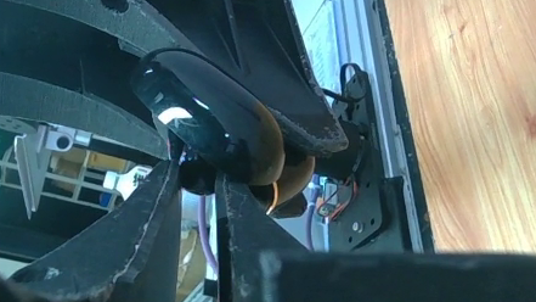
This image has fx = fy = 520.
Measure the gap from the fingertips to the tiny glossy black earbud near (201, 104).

Something like 2.6 centimeters.

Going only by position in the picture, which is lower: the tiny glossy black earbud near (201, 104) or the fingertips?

The fingertips are lower in the picture.

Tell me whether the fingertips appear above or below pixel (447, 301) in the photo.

In the photo, the fingertips are above pixel (447, 301).

